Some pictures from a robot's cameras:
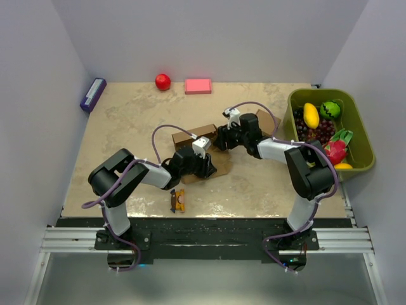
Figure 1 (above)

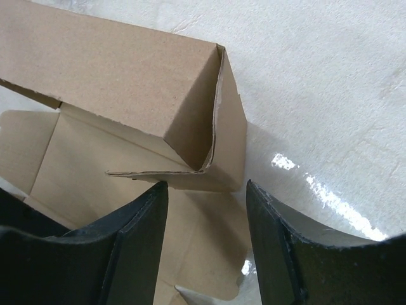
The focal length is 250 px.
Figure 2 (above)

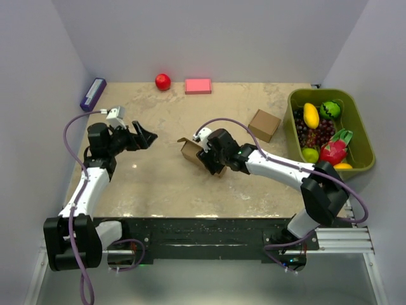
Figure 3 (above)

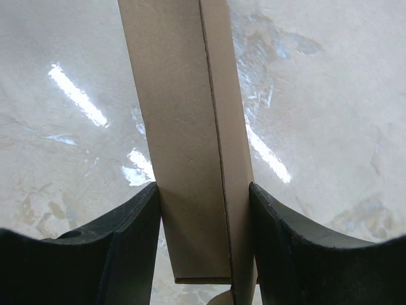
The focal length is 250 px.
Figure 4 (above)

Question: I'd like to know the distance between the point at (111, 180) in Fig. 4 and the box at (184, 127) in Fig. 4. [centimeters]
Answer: approx 13.2 cm

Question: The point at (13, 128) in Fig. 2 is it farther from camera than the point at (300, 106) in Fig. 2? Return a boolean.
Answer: true

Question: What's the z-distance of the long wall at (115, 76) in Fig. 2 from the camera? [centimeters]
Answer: The long wall at (115, 76) in Fig. 2 sits about 10.4 cm away.

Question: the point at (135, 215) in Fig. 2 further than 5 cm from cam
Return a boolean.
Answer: true

